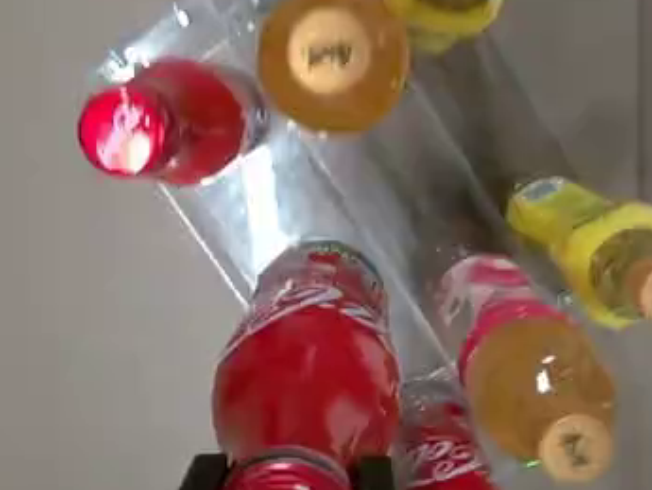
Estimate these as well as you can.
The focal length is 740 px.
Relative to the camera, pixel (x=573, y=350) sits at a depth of 33.2 cm.
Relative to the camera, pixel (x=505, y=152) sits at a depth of 54.9 cm.
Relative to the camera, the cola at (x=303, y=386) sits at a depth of 17.2 cm.
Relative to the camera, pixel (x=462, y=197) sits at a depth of 55.6 cm.
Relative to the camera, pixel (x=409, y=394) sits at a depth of 41.7 cm.
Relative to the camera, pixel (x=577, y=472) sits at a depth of 28.5 cm.
